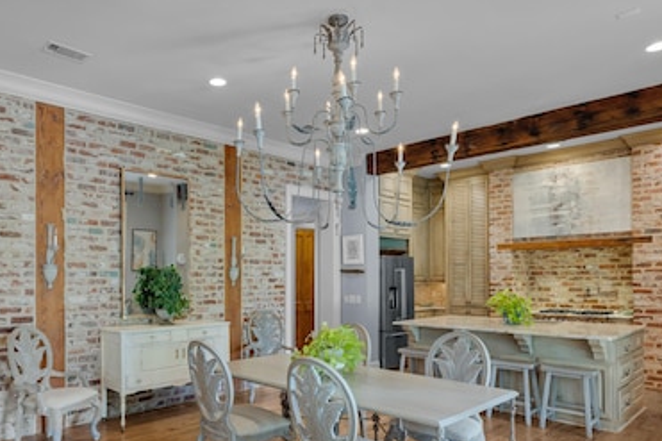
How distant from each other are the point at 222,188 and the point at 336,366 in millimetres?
2987

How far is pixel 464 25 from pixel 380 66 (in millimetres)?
706

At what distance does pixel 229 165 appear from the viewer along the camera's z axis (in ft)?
18.3

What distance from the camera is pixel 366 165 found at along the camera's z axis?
6887 millimetres

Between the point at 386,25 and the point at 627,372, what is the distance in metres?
3.65

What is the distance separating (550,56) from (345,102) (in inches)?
76.9

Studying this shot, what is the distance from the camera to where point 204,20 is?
3192 mm

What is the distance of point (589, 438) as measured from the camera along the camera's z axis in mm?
4275

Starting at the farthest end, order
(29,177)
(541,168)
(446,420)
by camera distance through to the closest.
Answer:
(541,168)
(29,177)
(446,420)

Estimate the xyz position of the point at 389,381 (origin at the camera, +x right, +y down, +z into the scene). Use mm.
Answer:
(329, 938, 3036)

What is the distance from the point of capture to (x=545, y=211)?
7.11 m

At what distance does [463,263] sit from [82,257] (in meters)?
5.28

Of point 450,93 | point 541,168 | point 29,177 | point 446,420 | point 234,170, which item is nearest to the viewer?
point 446,420

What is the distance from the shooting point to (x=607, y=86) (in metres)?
4.75

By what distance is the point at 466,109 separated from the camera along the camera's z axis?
5229 millimetres

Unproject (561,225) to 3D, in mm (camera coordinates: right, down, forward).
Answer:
(2778, 106, 6962)

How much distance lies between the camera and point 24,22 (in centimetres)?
306

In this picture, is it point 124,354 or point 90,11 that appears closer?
point 90,11

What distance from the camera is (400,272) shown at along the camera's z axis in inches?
277

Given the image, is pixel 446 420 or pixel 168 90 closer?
pixel 446 420

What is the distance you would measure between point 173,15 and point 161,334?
2.56 m

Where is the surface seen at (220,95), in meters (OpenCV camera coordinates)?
(-0.96, -1.05, 4.47)

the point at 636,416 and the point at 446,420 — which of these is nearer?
the point at 446,420
